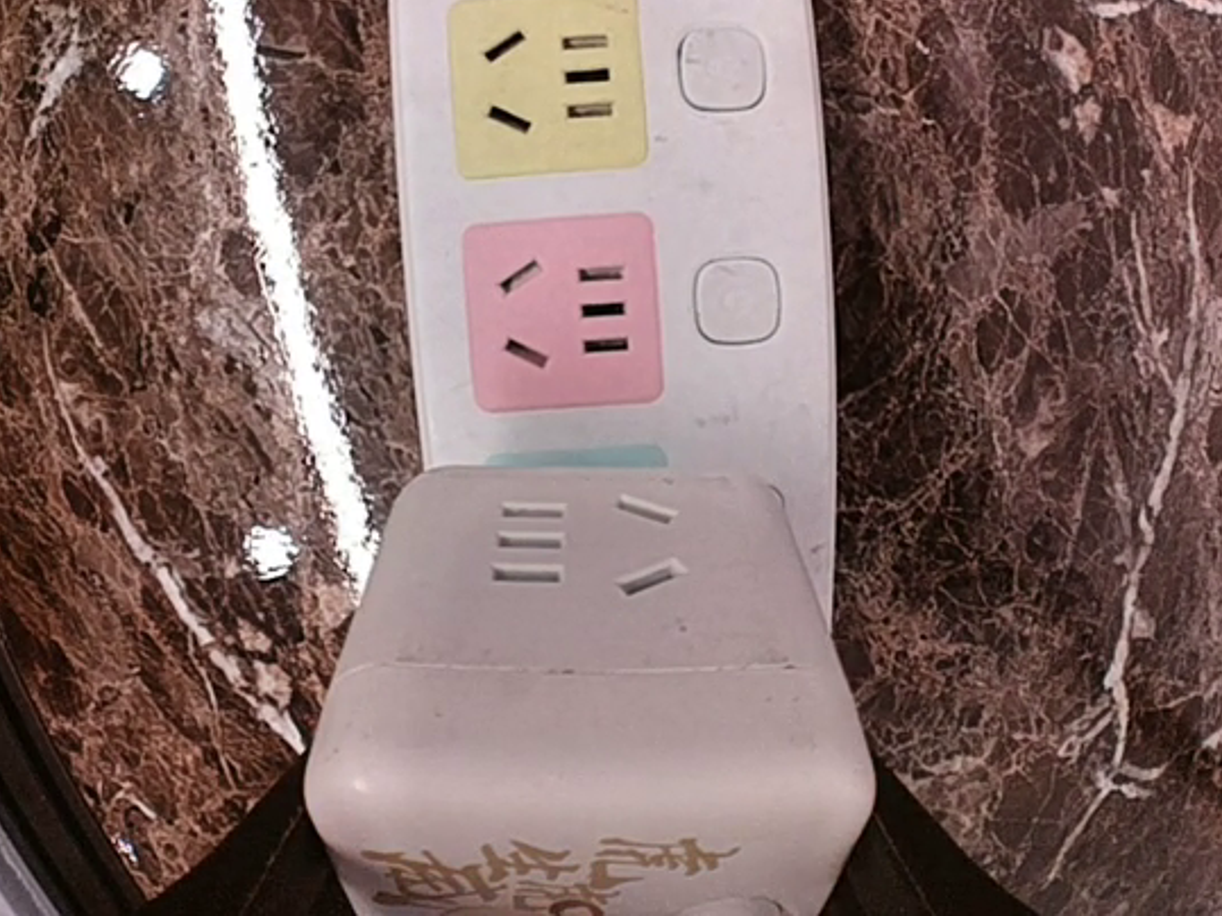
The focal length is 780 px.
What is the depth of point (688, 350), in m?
0.137
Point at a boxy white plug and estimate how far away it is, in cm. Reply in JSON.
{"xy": [592, 713], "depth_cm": 6.9}
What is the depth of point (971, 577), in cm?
17.5
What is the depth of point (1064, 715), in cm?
18.1
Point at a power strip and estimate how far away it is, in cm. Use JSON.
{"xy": [606, 89], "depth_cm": 13.0}
